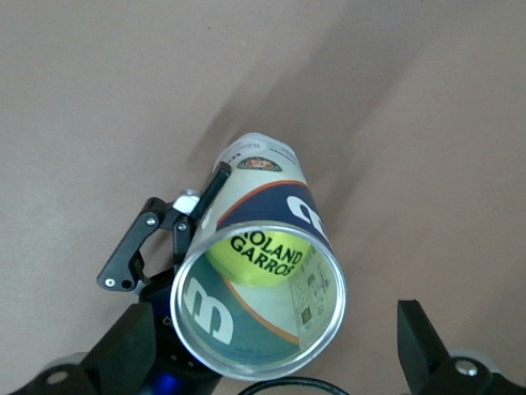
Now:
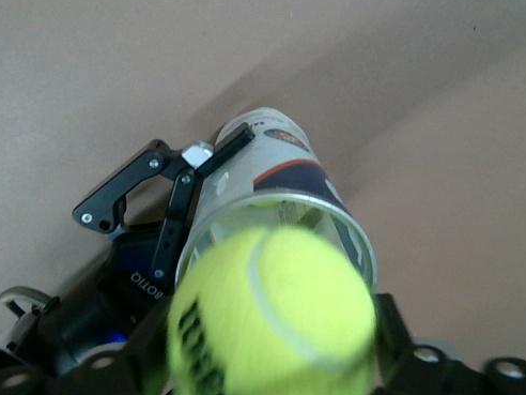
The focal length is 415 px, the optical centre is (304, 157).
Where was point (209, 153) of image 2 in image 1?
[196, 198]
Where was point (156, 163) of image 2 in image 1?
[153, 220]
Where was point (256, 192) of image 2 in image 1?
[217, 232]
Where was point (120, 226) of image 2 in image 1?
[141, 281]
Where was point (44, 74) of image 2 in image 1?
[51, 162]
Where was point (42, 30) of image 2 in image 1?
[37, 127]
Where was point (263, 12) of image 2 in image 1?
[218, 50]
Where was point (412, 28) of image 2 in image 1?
[361, 18]
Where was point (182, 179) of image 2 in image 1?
[179, 227]
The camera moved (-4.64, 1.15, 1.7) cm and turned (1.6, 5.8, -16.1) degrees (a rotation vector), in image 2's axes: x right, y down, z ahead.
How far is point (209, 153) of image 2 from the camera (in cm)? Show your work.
Match in image 1: (196, 198)
Lens distortion: small
With the camera's turn undone = (196, 198) rotated by (-1.6, -5.8, 16.1) degrees = (141, 172)
Disparity in x = 141 - 209 = -68 px
Pixels from centre = 141 - 304 = -163 px
Depth = (focal length · move right - pixels from centre · move ahead) / disparity = (415 · (-4.64) - (-163) · 1.7) / (-68) = (-1925.6 - (-277.1)) / (-68) = -1648.5 / (-68) = 24.2 cm
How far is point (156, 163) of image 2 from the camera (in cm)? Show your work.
Match in image 1: (153, 220)
Lens distortion: small
With the camera's turn undone = (153, 220) rotated by (-1.6, -5.8, 16.1) degrees = (89, 182)
Disparity in x = 89 - 156 = -67 px
Pixels from centre = 89 - 304 = -215 px
Depth = (focal length · move right - pixels from centre · move ahead) / disparity = (415 · (-4.64) - (-215) · 1.7) / (-67) = (-1925.6 - (-365.5)) / (-67) = -1560.1 / (-67) = 23.3 cm
